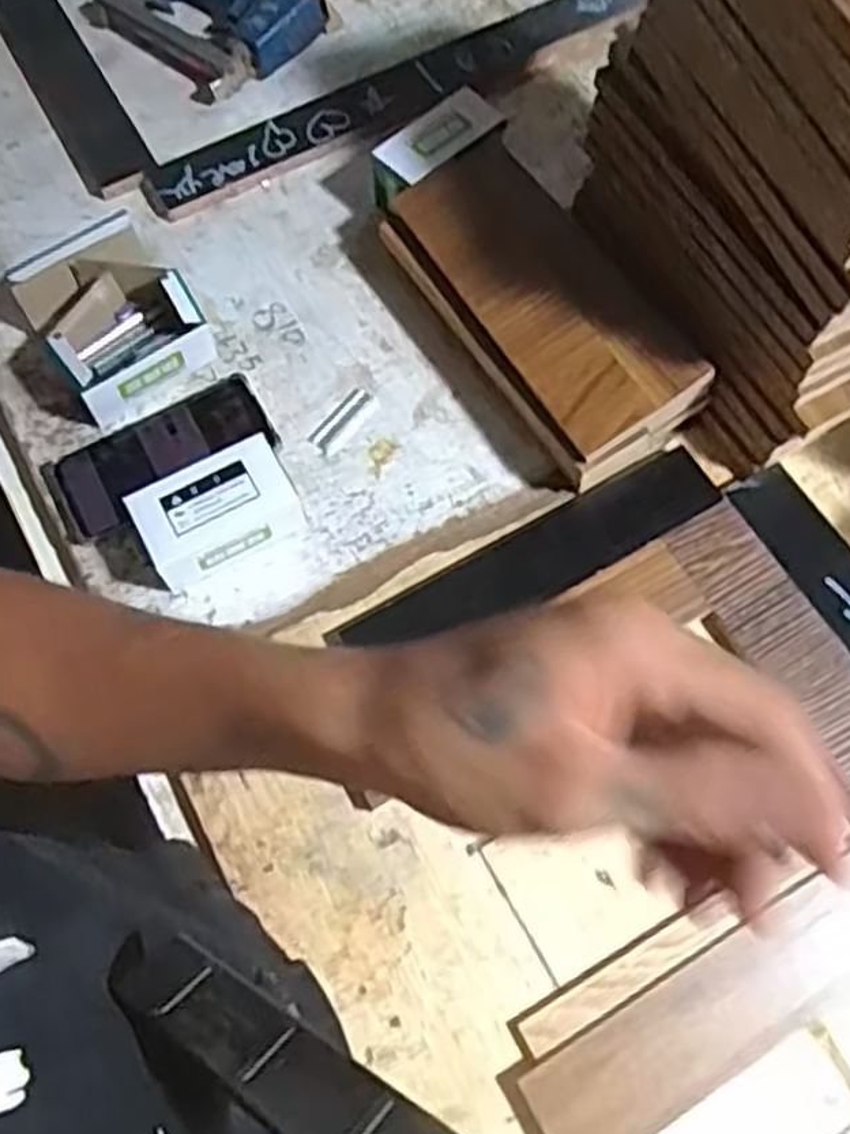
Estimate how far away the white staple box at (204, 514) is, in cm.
68.4
